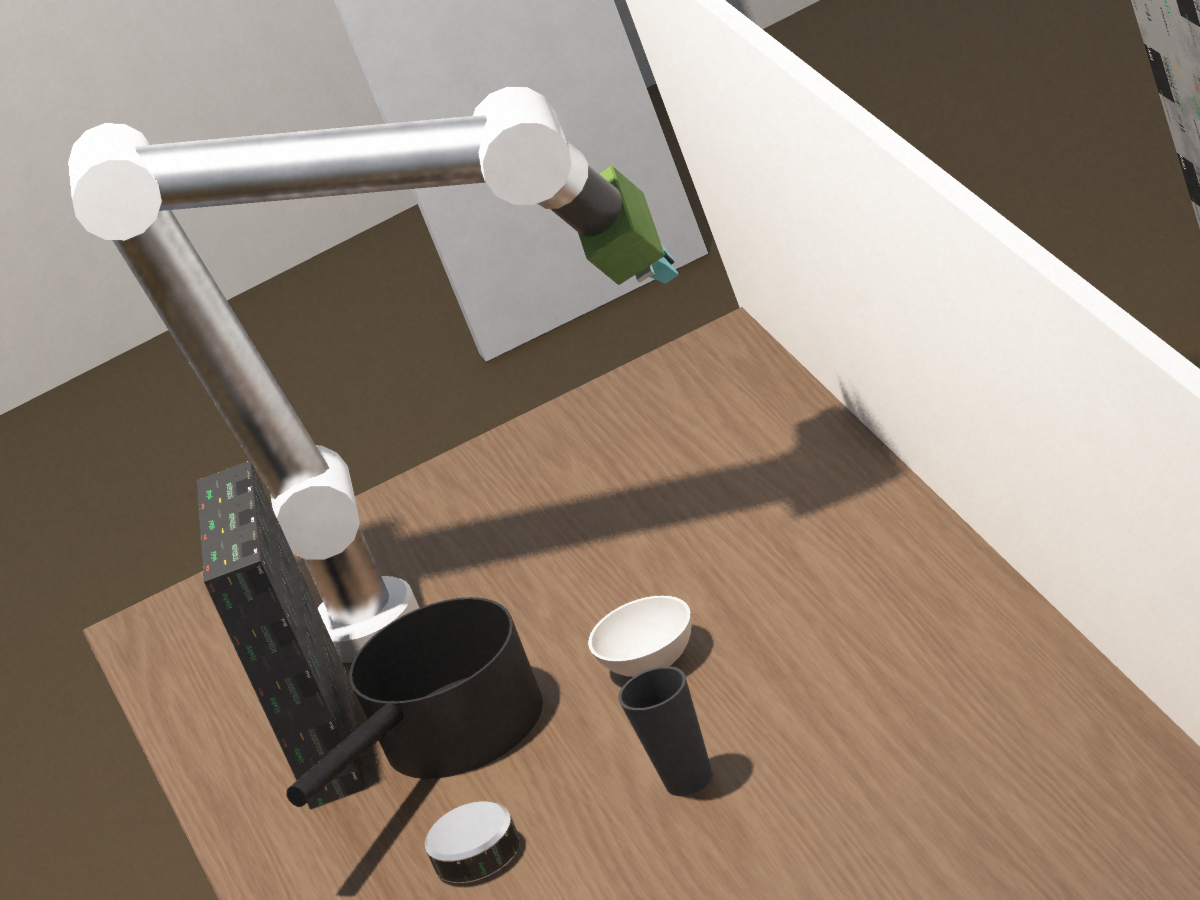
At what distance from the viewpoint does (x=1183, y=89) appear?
5.282 m

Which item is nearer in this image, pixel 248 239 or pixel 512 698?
pixel 512 698

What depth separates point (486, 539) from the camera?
13.626ft

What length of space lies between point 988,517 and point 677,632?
0.330m

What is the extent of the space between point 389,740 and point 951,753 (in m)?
0.581

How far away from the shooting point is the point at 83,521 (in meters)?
5.926

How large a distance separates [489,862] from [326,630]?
0.437 metres

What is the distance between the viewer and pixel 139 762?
527.3 cm

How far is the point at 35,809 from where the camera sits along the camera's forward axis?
5.261 meters

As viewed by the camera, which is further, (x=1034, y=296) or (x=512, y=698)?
(x=512, y=698)

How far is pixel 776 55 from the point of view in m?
3.737

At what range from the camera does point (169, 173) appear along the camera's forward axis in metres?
3.757

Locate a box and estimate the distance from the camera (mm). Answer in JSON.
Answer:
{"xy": [275, 625], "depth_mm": 3721}

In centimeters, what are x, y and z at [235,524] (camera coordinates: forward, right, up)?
(376.3, -35.1, -7.2)

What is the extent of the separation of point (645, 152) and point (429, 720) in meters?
2.244

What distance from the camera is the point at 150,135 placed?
20.565ft

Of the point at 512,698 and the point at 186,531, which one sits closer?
the point at 512,698

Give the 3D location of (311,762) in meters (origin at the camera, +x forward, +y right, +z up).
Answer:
(3.797, -0.280, -0.303)

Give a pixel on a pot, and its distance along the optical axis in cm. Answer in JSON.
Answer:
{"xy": [437, 694], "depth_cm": 373.7}
